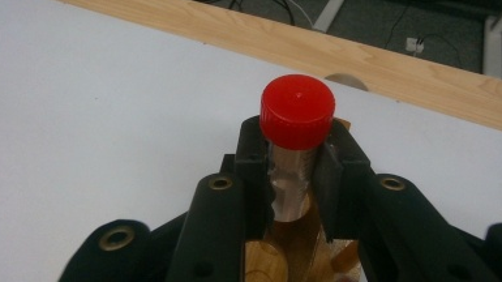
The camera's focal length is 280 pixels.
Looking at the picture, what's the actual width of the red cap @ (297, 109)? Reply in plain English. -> I'd say 1.7 cm.
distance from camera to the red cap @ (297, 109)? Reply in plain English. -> The red cap @ (297, 109) sits about 6.5 cm away.
